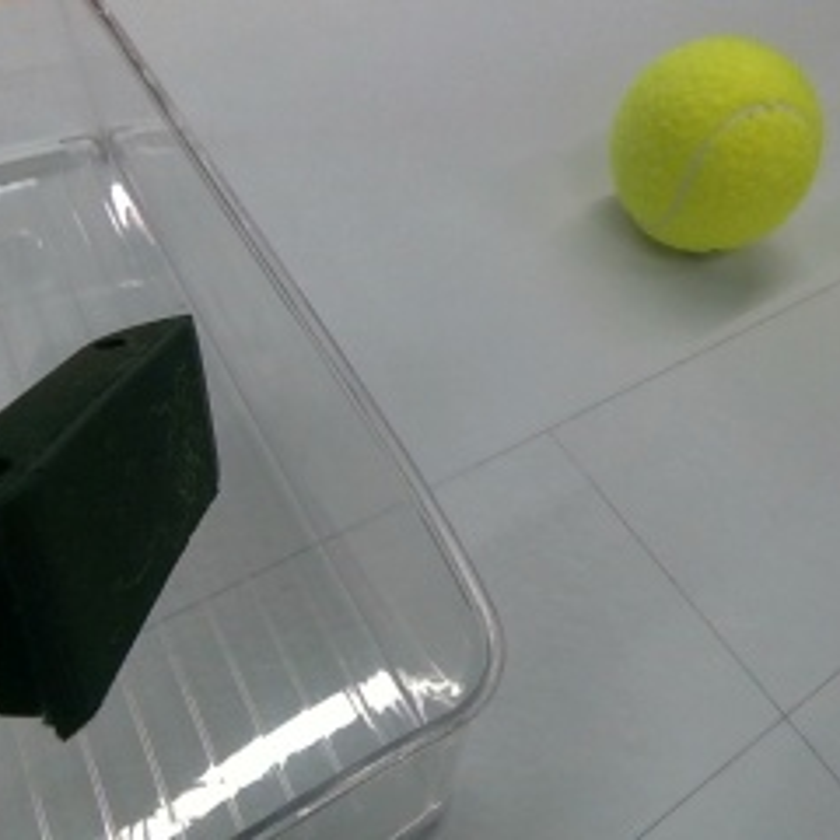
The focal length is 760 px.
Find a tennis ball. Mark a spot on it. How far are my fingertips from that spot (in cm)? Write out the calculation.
Where the fingertips would meet: at (526, 387), depth: about 10.8 cm
Tennis ball: at (719, 127), depth: about 21.7 cm
Forward = object depth - fingertip depth = 21.7 - 10.8 = 10.9 cm
Right of the fingertips: about 6.0 cm
Down from the fingertips: about -7.9 cm
Distance = sqrt(forward^2 + right^2 + down^2) = sqrt(10.9^2 + 6.0^2 + (-7.9)^2) = 14.7 cm
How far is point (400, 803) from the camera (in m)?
0.146
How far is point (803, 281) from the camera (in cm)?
26.2
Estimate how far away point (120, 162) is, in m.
0.264
